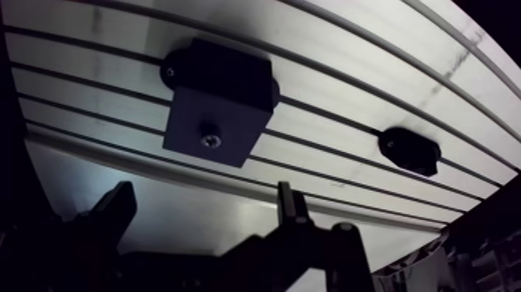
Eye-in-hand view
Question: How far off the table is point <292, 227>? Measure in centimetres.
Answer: 18.0

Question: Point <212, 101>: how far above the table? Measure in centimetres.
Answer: 6.9

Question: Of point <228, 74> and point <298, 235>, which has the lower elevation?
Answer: point <228, 74>

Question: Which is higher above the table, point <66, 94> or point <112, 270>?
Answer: point <112, 270>

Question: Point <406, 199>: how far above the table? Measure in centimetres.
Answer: 0.0

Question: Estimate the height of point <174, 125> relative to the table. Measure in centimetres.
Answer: 7.0

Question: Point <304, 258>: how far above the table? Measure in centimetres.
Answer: 19.0

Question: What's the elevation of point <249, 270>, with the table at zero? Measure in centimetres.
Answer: 20.4

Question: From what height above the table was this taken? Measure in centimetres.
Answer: 23.2

